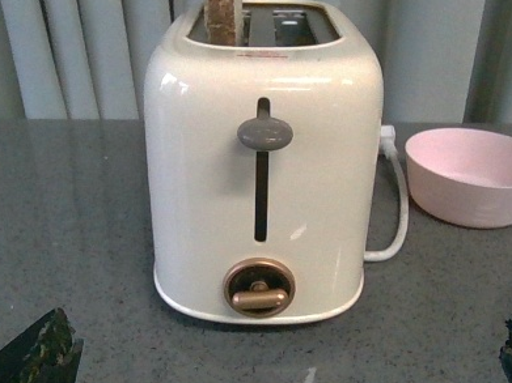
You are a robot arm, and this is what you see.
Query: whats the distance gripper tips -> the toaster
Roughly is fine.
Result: 130 mm.
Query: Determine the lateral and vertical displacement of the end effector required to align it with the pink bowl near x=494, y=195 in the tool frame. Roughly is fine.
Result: Move the gripper 185 mm right and 116 mm down.
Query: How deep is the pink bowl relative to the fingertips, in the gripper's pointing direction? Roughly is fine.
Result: I'd say 260 mm.
